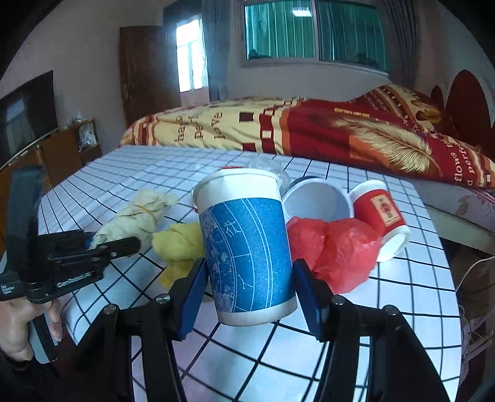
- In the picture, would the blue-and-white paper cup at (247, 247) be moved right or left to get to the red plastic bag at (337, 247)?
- Right
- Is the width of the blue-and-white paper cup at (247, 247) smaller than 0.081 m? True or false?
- True
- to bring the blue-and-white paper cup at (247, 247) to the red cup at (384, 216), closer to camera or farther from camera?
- Farther
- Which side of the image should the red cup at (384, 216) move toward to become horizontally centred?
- Left
